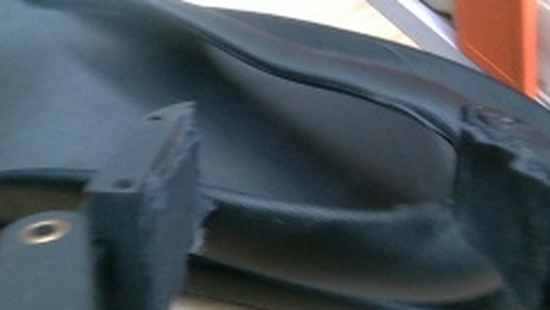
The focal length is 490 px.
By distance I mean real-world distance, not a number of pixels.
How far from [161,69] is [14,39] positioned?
0.191ft

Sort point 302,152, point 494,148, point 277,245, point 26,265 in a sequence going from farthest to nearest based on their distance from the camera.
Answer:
point 302,152 → point 277,245 → point 494,148 → point 26,265

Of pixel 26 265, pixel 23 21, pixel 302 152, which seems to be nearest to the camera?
pixel 26 265

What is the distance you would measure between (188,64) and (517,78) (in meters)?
0.13

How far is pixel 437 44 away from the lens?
22.0cm

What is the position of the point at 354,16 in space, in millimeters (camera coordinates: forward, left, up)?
(231, -38, 66)

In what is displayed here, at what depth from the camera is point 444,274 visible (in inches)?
4.82

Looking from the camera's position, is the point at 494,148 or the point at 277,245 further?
the point at 277,245

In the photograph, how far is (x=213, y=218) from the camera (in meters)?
0.12

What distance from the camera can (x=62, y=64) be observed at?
174 millimetres

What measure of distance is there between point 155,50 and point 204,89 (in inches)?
0.99

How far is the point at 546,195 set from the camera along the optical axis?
0.257 feet

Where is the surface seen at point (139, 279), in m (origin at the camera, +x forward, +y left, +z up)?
(0.076, 0.021, -0.019)

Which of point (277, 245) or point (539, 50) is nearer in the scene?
point (277, 245)

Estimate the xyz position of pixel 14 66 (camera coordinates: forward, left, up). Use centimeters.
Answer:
(17.2, 9.2, 3.1)

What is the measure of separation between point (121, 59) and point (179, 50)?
0.02 m

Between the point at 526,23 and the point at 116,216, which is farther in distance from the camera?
the point at 526,23

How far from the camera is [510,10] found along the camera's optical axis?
0.18 metres

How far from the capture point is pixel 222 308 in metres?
0.15

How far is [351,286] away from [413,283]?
0.02 m

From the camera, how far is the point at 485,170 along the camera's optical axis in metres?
0.09

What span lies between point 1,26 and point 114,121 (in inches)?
2.58

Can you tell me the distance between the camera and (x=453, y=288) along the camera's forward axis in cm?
12.5
